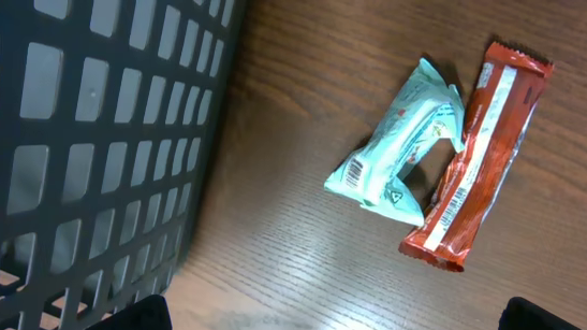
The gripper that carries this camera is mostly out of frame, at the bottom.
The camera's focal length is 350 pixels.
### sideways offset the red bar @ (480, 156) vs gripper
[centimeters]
Right: 10.7 centimeters

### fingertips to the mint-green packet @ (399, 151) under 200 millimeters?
Yes

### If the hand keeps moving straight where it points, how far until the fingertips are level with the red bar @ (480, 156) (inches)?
Around 6.6 inches

